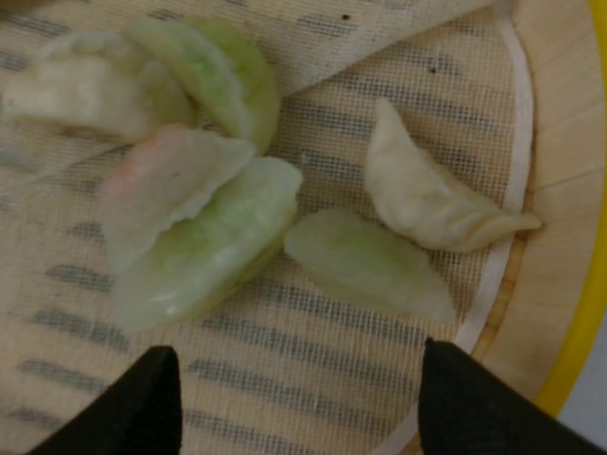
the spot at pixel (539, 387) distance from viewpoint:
152mm
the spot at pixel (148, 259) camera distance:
157mm
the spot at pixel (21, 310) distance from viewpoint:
171mm
